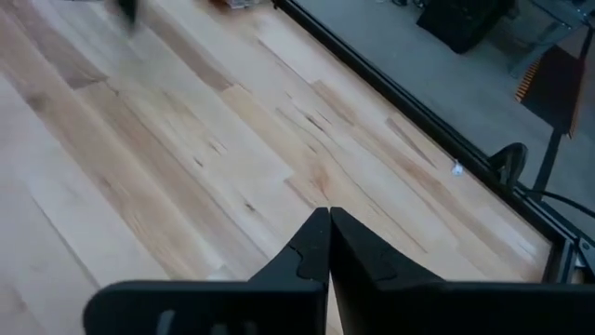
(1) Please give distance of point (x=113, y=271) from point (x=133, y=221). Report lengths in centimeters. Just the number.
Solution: 4.7
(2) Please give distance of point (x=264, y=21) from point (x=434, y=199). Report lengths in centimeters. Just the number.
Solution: 39.8
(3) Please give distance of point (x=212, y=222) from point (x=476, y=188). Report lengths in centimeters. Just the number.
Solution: 37.7
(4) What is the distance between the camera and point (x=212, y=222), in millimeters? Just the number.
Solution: 305
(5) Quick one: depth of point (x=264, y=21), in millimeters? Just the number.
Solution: 518
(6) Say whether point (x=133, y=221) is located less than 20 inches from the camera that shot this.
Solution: Yes
